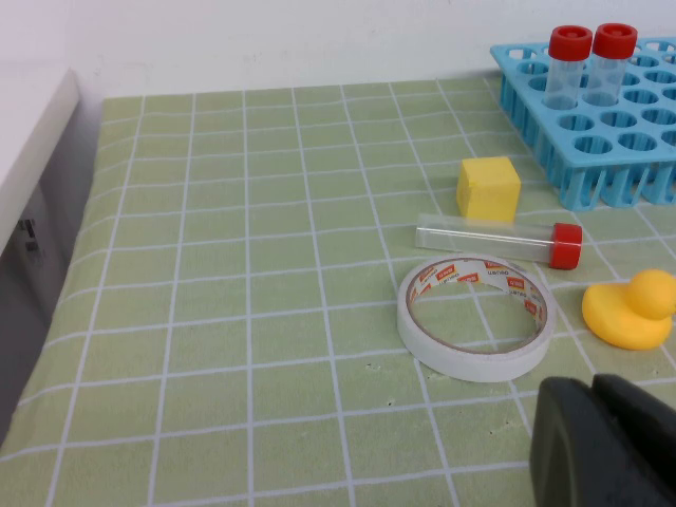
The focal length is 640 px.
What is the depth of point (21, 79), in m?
0.595
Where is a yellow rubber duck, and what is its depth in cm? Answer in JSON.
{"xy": [633, 306], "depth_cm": 37.0}
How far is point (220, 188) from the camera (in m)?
0.519
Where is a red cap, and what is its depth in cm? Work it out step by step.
Position in the image: (567, 246)
Edge pixels: (563, 268), (568, 224)
Size in pixels = sqrt((568 - 563)^2 + (268 - 224)^2) = 44 px
Real size: about 3.0 cm
Depth = focal length * real size / size in pixels = 640 * 3.0 / 44 = 43.6 cm
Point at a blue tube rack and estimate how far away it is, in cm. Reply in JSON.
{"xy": [623, 127], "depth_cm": 49.7}
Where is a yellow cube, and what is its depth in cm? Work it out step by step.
Position in the image: (486, 189)
Edge pixels: (489, 157), (489, 223)
Size in pixels = 223 - 157 = 66 px
Real size: about 4.8 cm
Depth = focal length * real size / size in pixels = 640 * 4.8 / 66 = 46.5 cm
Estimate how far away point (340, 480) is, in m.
0.316
